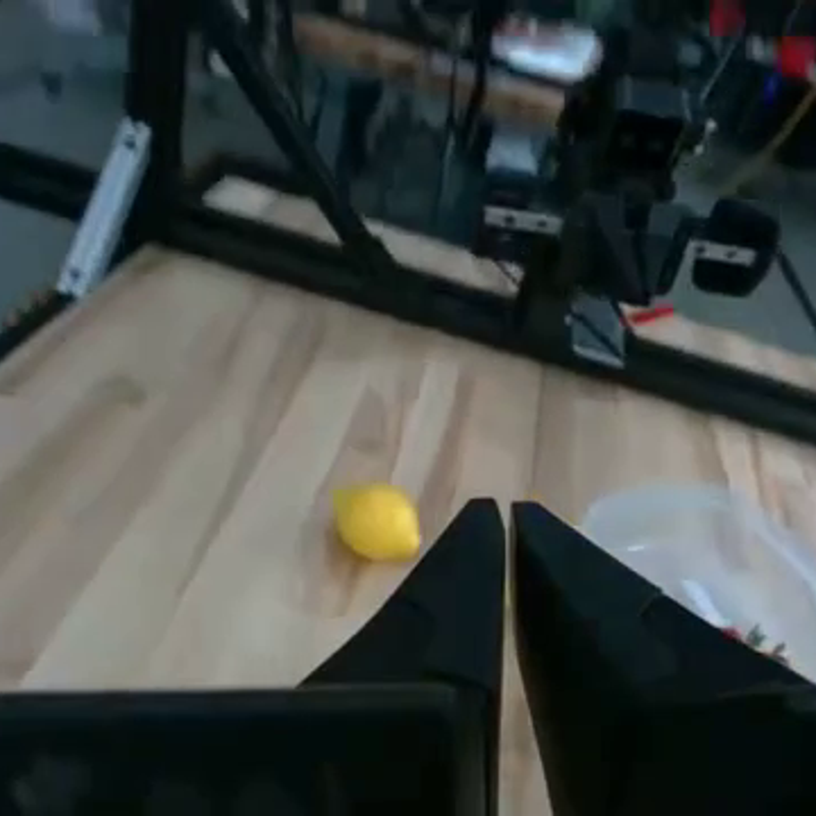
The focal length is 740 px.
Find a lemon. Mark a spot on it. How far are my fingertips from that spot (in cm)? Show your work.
Where the fingertips would meet: at (522, 531), depth ≈ 10.9 cm
Lemon: at (377, 524), depth ≈ 42.3 cm
Forward = object depth - fingertip depth = 42.3 - 10.9 = 31.4 cm
Right of the fingertips ≈ -5.3 cm
Down from the fingertips ≈ 5.0 cm
Straight-line distance = √(forward² + right² + down²) = √(31.4² + (-5.3)² + 5.0²) = 32.2 cm
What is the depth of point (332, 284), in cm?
65.9
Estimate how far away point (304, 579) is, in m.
0.417
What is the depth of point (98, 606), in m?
0.371
